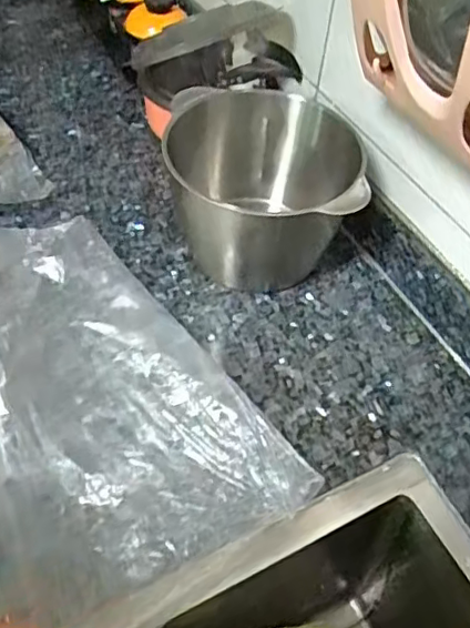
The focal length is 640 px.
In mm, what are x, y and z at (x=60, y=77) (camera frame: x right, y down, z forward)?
(-239, -323, 853)

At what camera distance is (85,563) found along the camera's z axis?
471mm

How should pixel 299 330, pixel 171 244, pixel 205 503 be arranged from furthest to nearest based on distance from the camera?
pixel 171 244 → pixel 299 330 → pixel 205 503

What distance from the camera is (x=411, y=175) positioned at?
0.614 m

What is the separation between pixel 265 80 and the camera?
665 millimetres

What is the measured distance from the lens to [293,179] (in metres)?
0.637

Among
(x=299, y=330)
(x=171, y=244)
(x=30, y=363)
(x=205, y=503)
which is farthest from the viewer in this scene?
(x=171, y=244)

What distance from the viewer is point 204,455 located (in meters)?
0.519

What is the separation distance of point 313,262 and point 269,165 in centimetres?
13.2

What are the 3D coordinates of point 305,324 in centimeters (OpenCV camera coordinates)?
(6.9, 1.0, 62.0)

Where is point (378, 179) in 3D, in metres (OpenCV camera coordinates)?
(0.145, -0.136, 0.627)

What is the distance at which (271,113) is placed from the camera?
0.639 metres

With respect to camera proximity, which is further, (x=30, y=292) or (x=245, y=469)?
(x=30, y=292)

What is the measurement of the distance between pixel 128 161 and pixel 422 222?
1.169 feet

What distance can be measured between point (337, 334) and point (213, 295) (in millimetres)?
128

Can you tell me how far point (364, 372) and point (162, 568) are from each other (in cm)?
24.5

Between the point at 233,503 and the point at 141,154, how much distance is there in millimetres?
443

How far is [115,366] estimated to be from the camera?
566 mm

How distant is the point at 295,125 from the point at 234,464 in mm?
328

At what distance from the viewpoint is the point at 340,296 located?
647 mm

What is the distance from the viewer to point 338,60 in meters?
0.651

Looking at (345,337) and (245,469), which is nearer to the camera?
(245,469)

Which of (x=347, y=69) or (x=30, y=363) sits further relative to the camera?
(x=347, y=69)
